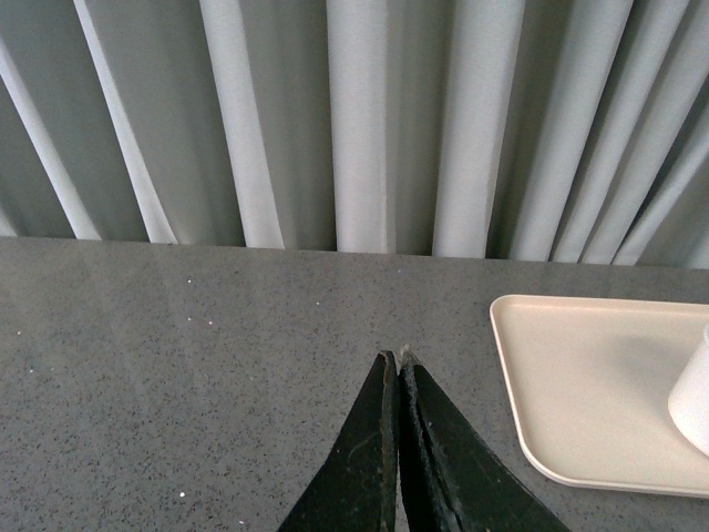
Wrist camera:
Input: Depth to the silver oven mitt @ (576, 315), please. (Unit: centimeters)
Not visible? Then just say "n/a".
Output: n/a
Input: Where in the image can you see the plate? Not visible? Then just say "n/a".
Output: (576, 378)
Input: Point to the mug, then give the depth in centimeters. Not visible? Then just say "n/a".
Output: (695, 392), 33.5 centimetres
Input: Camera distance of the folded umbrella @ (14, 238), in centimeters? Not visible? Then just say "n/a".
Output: n/a
